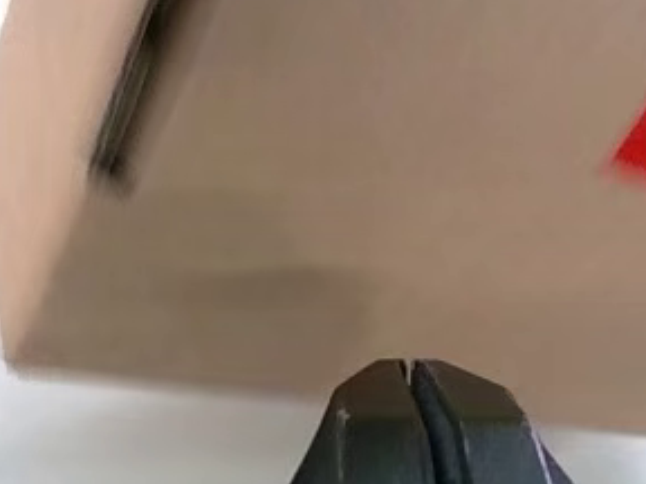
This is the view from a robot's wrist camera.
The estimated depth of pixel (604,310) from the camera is 11.6 centimetres.
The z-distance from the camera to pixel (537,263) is 10.6 centimetres.
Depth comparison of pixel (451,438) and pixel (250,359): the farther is pixel (250,359).
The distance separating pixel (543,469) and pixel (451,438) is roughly 0.8 centimetres.
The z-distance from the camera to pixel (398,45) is 8.4 centimetres.
